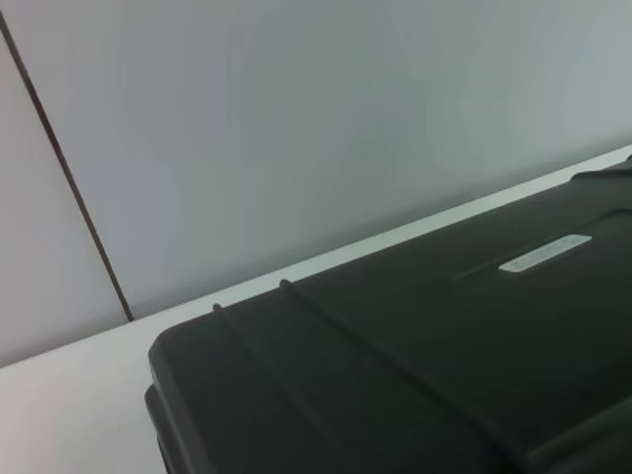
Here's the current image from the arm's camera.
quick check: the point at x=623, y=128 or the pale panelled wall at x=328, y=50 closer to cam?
The pale panelled wall at x=328, y=50.

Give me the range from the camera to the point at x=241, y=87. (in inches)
Around 17.6 in.

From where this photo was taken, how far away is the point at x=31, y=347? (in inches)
Around 20.3 in.

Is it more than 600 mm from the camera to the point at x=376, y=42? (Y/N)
N.

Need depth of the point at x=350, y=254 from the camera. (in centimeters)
Around 55.2 cm.

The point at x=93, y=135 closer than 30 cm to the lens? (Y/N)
N.

